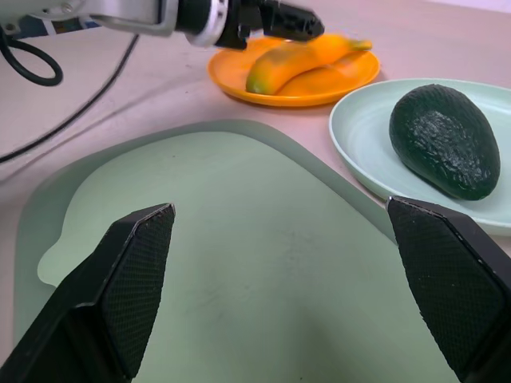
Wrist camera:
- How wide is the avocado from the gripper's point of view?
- 8 cm
